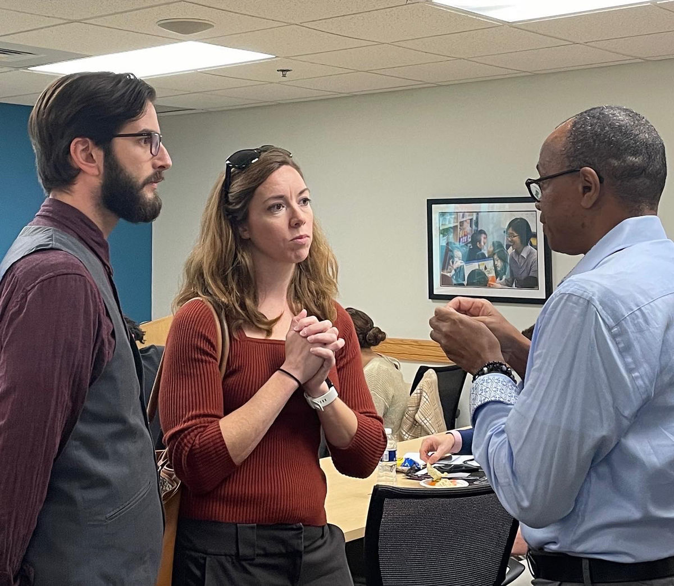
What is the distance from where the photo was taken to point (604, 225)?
59.9 inches

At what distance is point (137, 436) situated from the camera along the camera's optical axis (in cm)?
146

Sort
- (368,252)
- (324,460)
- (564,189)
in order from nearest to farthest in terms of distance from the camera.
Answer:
(564,189), (324,460), (368,252)

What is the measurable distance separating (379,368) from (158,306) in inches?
168

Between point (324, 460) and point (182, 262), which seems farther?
point (182, 262)

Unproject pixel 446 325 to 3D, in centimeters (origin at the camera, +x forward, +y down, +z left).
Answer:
(170, 6, -21)

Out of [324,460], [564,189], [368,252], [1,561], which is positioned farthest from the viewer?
[368,252]

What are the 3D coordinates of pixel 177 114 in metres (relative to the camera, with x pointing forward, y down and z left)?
(8.14, -1.63, 1.46)

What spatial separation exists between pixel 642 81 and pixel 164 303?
15.4ft

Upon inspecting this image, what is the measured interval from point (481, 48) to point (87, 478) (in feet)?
13.6

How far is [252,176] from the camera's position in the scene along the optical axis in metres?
1.94

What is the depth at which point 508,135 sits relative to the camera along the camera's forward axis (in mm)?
6098

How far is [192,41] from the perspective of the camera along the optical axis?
4875mm

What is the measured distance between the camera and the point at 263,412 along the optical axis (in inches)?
68.0

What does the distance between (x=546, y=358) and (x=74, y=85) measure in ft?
2.94

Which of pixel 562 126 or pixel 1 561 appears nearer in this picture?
pixel 1 561

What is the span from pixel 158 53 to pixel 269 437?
4018mm

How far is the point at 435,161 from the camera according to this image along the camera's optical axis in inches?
256

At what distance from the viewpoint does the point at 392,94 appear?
669 centimetres

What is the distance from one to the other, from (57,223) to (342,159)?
5.69 metres

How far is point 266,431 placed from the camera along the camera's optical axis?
1.75 m

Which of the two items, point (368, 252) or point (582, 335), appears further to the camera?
point (368, 252)

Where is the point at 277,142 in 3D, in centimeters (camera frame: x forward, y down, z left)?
(742, -125, 50)
